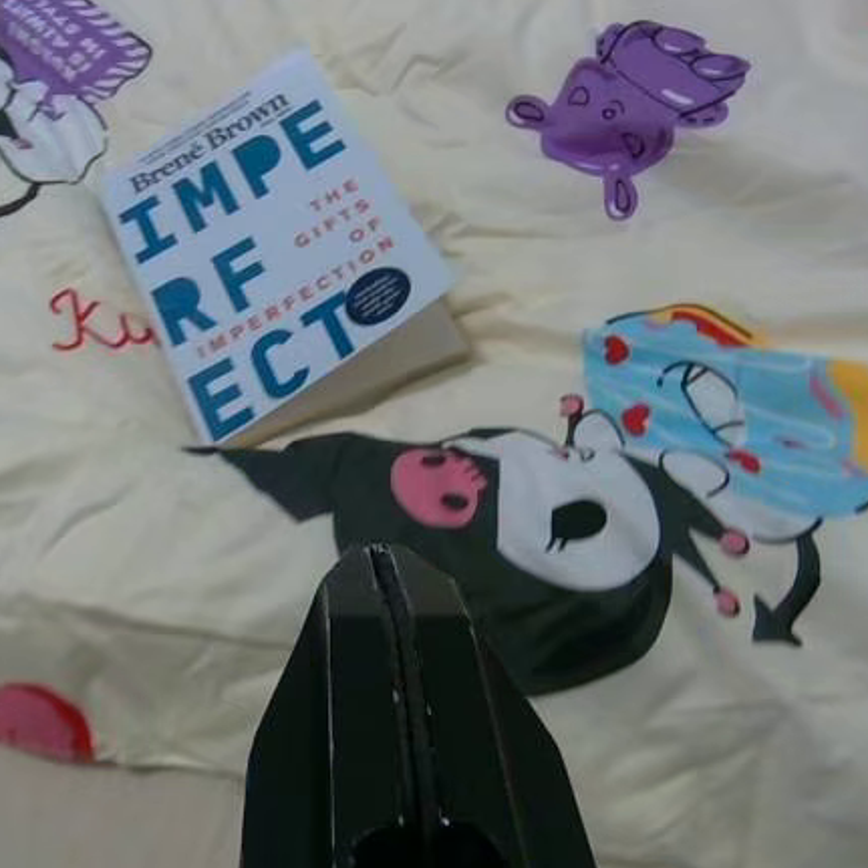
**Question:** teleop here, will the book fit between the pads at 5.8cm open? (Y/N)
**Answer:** N

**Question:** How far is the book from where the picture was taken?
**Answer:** About 42.0cm

